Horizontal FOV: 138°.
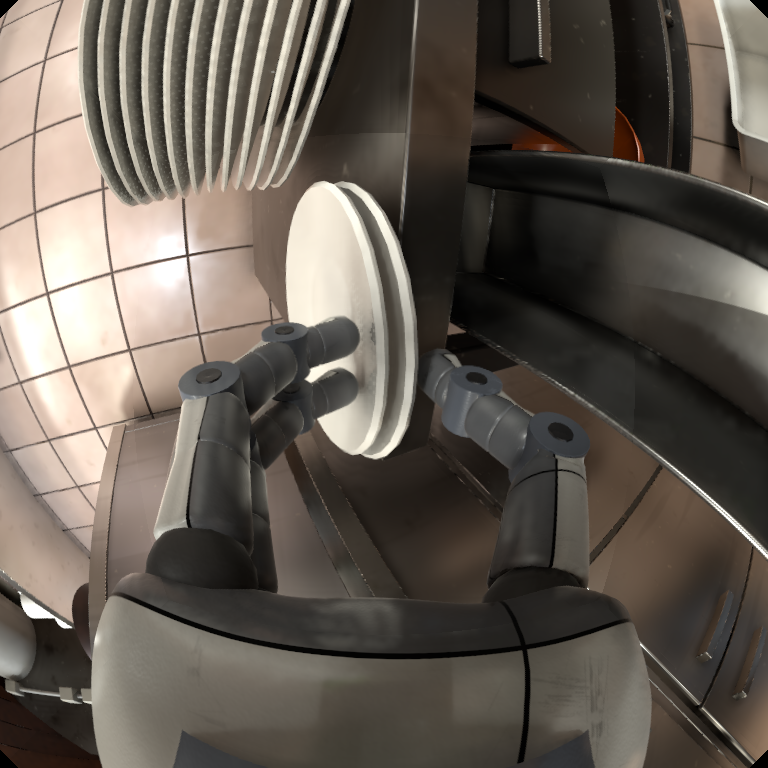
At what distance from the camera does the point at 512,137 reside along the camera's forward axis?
0.23m

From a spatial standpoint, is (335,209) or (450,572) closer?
(335,209)

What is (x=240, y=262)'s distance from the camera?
0.56 metres

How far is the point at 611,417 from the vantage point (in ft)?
0.38

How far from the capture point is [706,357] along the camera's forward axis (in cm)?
14.9

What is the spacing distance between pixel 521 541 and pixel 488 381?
0.06 m

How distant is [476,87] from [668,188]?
10.3 cm

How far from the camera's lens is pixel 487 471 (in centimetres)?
53.7

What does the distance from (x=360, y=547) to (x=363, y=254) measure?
0.39 meters

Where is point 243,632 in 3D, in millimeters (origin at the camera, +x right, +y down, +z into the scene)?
(-15, 27, 25)

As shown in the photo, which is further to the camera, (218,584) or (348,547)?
(348,547)

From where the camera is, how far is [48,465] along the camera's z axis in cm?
48.2

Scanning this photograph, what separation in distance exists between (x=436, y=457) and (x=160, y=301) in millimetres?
623

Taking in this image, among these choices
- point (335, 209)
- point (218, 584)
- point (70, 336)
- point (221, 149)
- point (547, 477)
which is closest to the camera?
point (218, 584)

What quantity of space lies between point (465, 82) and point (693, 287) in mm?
207

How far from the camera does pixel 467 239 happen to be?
1.016ft

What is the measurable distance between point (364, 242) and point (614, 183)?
13.4 centimetres

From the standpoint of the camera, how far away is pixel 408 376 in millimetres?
109

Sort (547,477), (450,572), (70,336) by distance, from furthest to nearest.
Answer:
(70,336), (450,572), (547,477)

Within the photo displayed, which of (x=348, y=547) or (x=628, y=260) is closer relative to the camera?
(x=628, y=260)

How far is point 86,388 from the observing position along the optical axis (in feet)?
1.60

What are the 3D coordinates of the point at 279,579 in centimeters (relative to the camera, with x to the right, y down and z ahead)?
(-13.2, 24.7, 33.7)

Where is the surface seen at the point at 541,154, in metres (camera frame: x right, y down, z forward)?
(0.073, -0.106, 0.108)
